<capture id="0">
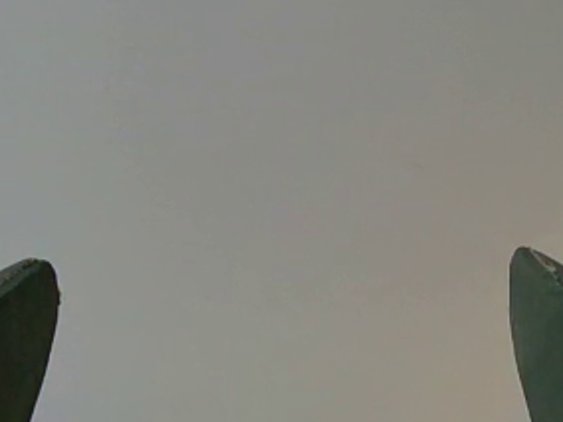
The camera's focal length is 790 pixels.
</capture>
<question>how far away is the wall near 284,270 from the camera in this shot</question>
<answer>That's 770 millimetres.</answer>
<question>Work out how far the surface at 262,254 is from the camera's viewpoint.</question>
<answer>Looks like 757 millimetres.</answer>
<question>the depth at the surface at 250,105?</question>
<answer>Estimated at 666 millimetres.</answer>
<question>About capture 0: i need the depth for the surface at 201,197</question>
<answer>Somewhere near 718 millimetres.</answer>
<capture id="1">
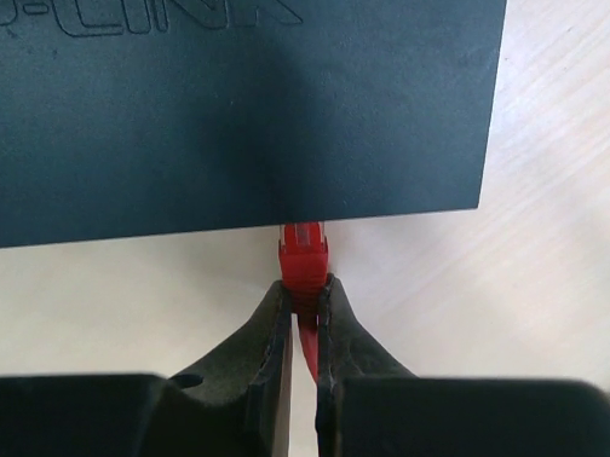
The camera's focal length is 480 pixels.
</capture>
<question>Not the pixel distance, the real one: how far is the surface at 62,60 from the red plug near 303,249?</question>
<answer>Estimated: 71 millimetres.</answer>
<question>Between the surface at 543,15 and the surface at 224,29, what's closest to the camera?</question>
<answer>The surface at 224,29, it seems.</answer>
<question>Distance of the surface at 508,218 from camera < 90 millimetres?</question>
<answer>no</answer>
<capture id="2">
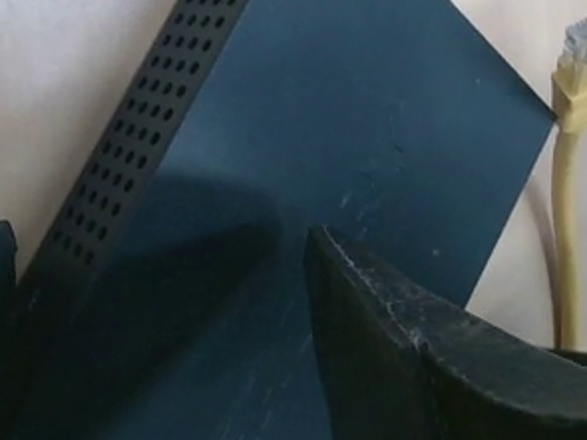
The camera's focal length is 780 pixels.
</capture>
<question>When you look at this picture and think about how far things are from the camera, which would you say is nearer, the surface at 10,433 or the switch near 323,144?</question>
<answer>That's the surface at 10,433.</answer>
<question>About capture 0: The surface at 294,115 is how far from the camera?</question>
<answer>About 672 millimetres from the camera.</answer>
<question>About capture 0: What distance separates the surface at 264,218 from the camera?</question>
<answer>I'd say 734 millimetres.</answer>
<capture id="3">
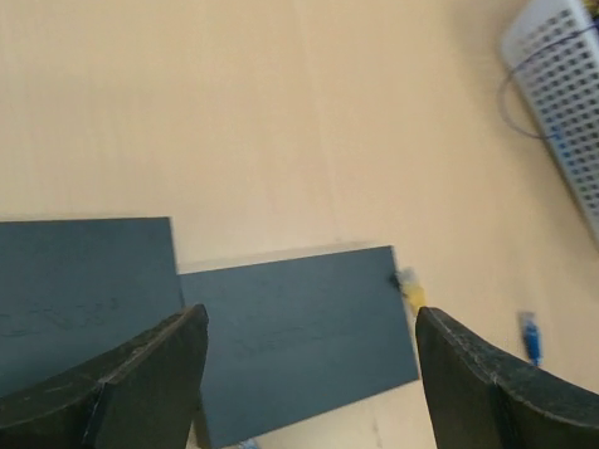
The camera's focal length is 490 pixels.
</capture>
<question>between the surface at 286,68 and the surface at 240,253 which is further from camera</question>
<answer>Probably the surface at 286,68.</answer>
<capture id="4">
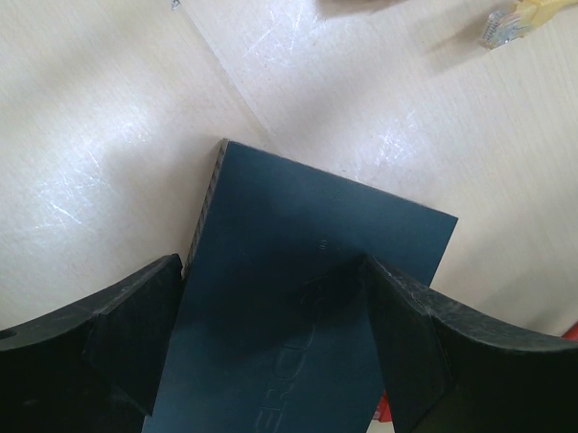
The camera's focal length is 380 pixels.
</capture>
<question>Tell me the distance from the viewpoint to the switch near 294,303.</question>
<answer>I'd say 145 millimetres.</answer>
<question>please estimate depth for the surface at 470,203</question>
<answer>Close to 183 millimetres.</answer>
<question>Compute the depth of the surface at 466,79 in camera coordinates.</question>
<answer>About 166 millimetres.</answer>
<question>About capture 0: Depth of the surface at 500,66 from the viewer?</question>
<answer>I'd estimate 653 millimetres.</answer>
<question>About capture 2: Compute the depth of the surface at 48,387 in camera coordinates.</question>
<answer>Its depth is about 133 millimetres.</answer>
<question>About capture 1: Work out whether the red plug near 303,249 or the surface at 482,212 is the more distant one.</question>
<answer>The surface at 482,212 is the farther one.</answer>
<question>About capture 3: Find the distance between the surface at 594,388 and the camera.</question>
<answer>The camera is 460 millimetres from the surface at 594,388.</answer>
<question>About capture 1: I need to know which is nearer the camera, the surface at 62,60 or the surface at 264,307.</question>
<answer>The surface at 62,60 is nearer.</answer>
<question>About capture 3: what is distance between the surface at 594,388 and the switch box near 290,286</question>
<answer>About 363 millimetres apart.</answer>
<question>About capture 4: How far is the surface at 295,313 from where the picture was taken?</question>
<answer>The camera is 146 millimetres from the surface at 295,313.</answer>
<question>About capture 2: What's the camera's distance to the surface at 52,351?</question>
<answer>The surface at 52,351 sits about 132 millimetres away.</answer>
